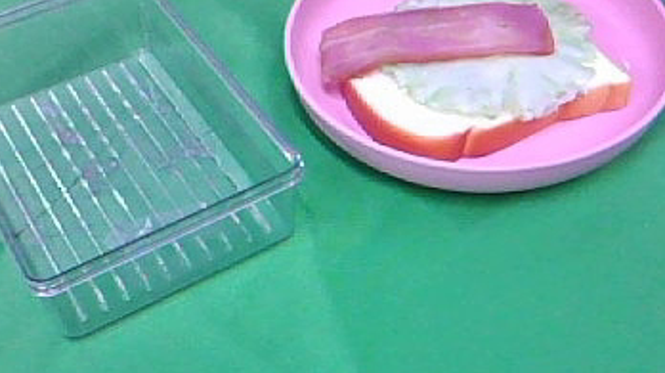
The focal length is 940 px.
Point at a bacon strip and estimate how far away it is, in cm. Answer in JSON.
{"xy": [358, 44], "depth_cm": 51.7}
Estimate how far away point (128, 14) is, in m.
0.546
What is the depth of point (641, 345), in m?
0.416
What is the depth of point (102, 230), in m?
0.472
